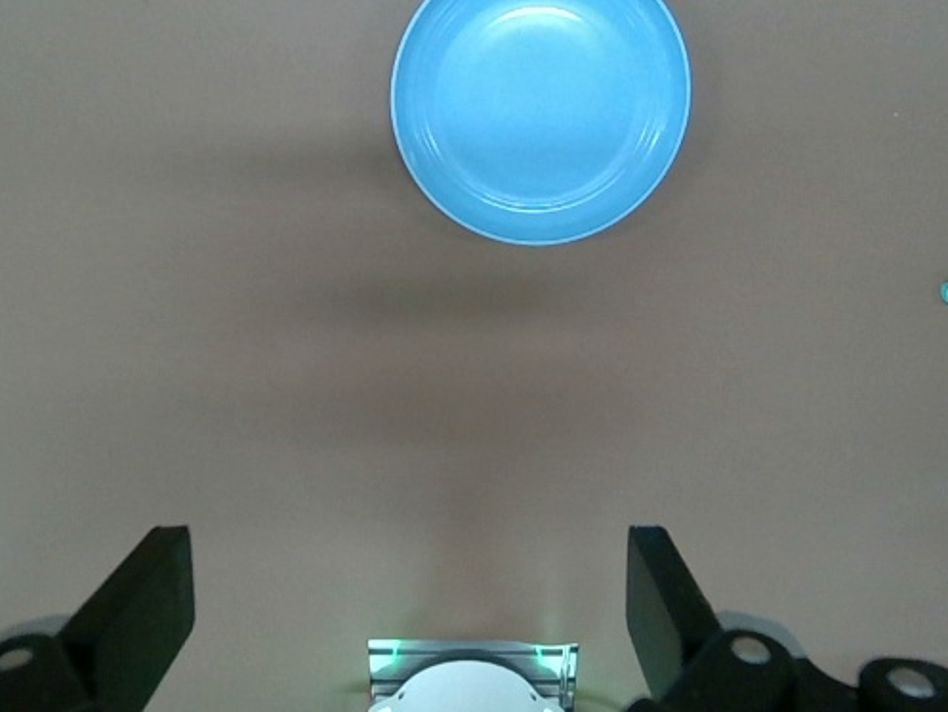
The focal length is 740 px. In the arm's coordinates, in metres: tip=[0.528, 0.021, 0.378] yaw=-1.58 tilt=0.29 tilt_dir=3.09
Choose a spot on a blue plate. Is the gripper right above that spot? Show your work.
Blue plate: pixel (542, 63)
Going straight down, the gripper lands at: (447, 152)
Offset right in the picture ≈ 0.064 m
Offset up in the picture ≈ 0.058 m
Picture right, in the arm's axes = (cos(yaw), sin(yaw)) = (cos(-1.58), sin(-1.58)) = (-0.009, -1.000)
Picture up, in the arm's axes = (-sin(yaw), cos(yaw)) = (1.000, -0.009)
Move = offset right * picture right + offset up * picture up = 0.064 * (-0.009, -1.000) + 0.058 * (1.000, -0.009) = (0.057, -0.065) m
Goal = tip + move = (0.528, 0.021) + (0.057, -0.065) = (0.585, -0.044) m
Distance to move = sqrt(0.057^2 + (-0.065)^2) = 0.086 m
Lined up (within 0.02 m)? 0.086 >= 0.02, so no
